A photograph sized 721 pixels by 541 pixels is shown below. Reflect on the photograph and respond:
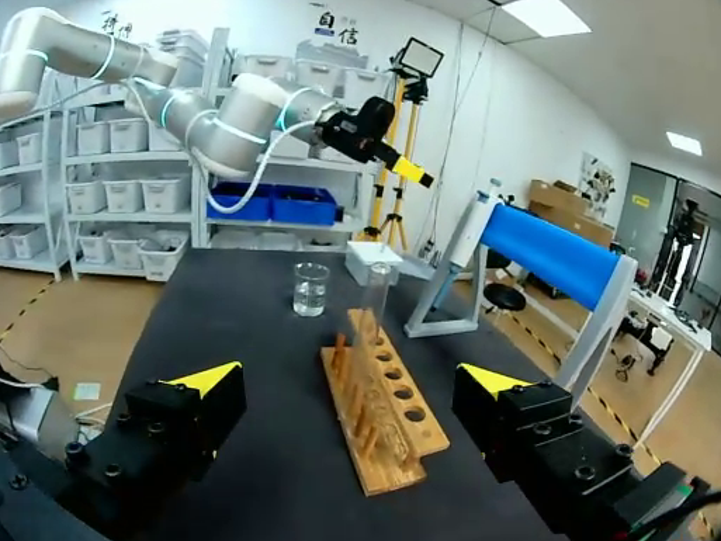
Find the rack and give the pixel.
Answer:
(381,406)

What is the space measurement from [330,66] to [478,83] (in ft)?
5.511

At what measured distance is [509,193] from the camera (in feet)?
9.760

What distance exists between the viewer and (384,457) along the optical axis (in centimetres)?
27.7

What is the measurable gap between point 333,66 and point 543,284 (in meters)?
3.094

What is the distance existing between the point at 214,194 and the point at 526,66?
344.9 cm

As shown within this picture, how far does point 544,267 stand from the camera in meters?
0.320

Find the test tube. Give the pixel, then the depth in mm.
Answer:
[378, 305], 269 mm

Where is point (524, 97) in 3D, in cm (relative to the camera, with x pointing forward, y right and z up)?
(254.0, 187.0, 192.0)

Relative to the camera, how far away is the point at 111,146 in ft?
4.434

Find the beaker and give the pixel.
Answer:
[309,290]

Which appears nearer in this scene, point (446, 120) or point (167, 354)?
point (167, 354)

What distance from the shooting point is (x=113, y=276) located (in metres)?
1.739

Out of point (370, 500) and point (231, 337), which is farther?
point (231, 337)

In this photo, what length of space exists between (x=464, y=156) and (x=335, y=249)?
1588mm

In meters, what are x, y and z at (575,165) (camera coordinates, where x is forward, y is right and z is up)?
(3.132, 3.007, 1.433)

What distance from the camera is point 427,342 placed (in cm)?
52.4

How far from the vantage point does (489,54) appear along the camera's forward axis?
224.0 centimetres

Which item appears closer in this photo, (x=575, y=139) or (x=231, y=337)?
(x=231, y=337)

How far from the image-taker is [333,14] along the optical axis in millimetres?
1763
